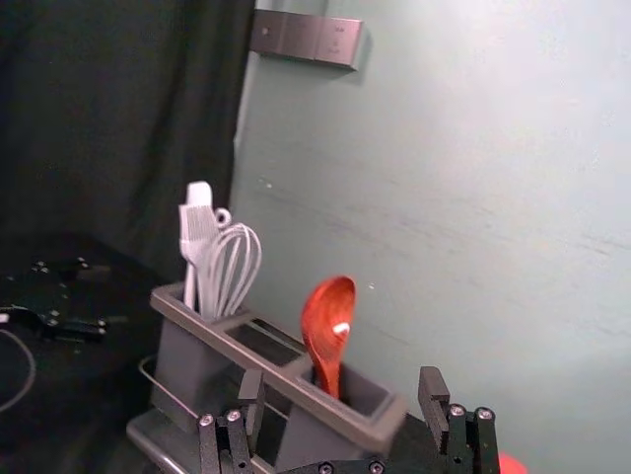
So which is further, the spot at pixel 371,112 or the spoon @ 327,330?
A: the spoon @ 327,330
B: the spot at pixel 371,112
B
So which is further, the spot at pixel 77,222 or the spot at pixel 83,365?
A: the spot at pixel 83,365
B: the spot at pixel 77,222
B
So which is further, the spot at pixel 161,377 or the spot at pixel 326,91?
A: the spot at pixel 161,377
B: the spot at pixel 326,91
B
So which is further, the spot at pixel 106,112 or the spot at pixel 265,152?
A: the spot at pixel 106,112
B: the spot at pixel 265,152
B
